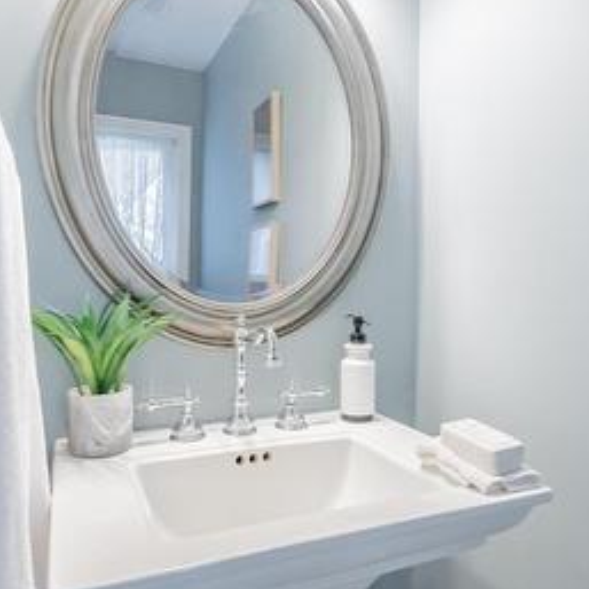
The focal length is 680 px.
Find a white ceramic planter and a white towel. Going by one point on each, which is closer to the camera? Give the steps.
White ceramic planter: at (99, 422), depth ≈ 111.1 cm
White towel: at (473, 473), depth ≈ 99.7 cm
Comparison: 99.7 < 111.1
Answer: white towel
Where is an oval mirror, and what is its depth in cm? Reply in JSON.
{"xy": [214, 124], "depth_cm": 130.4}
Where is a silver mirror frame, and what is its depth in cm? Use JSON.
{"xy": [81, 104], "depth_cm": 118.6}
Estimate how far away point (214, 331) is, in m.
1.298
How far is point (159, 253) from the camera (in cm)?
125.8
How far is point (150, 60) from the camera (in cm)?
125.4
